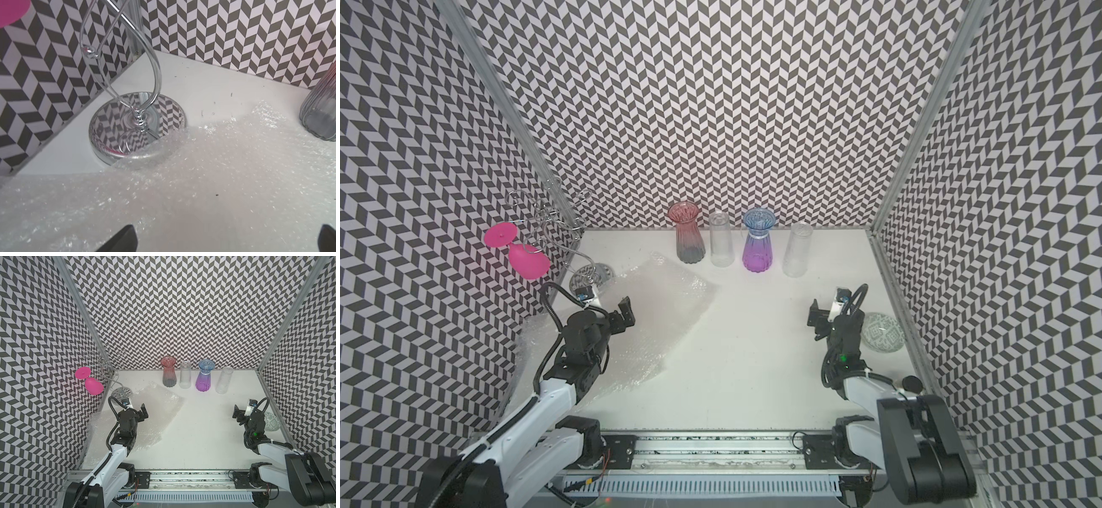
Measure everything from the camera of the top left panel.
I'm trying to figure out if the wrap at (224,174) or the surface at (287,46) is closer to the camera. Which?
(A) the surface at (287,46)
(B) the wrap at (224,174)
B
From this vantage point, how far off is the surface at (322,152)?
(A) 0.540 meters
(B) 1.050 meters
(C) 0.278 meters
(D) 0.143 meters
C
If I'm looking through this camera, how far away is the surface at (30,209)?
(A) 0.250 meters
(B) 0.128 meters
A
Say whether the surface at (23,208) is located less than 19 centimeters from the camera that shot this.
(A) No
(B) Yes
A
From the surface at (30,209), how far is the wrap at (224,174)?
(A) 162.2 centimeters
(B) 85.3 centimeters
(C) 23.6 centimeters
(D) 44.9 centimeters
C
